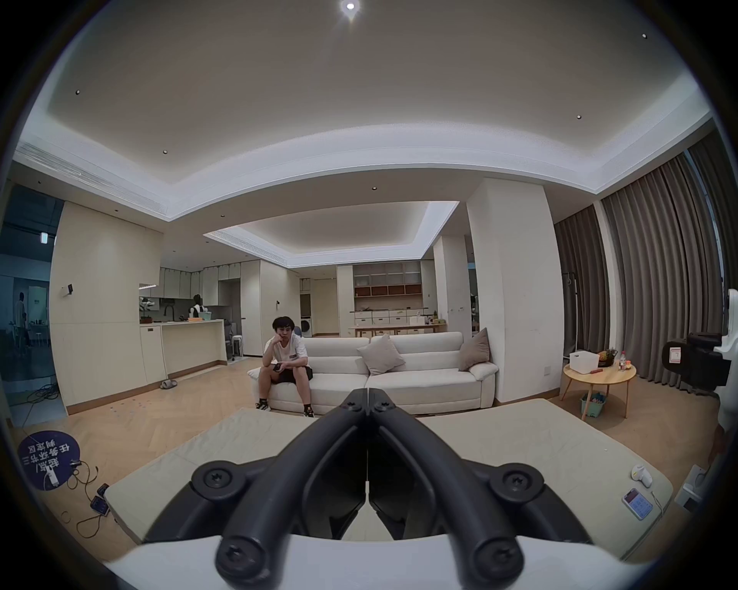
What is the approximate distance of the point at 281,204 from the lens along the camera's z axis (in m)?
2.294

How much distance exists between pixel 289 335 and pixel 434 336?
1.706 metres

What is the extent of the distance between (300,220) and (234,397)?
116.96 inches

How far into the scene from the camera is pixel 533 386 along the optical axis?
1689 millimetres

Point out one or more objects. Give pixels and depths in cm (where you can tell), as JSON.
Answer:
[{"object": "person", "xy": [285, 362], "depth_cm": 197.3}, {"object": "phone", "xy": [637, 504]}]

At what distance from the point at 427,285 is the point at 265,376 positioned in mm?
4540

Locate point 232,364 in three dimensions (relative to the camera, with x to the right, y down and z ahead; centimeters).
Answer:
(-294.8, 147.5, 397.1)

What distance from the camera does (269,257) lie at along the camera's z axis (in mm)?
4953

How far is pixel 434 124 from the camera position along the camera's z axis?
61.40 inches

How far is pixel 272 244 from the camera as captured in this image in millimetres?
4735

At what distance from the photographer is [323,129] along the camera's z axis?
62.50 inches

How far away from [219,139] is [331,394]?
108.31 inches

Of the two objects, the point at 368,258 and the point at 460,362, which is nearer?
the point at 460,362

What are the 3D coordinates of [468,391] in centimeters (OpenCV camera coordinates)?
(96.8, 92.7, 185.5)

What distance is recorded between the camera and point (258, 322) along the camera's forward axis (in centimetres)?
473.4

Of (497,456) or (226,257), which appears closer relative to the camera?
(497,456)

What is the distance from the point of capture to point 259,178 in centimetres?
187.3

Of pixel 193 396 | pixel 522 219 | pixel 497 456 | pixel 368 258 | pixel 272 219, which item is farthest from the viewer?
pixel 368 258
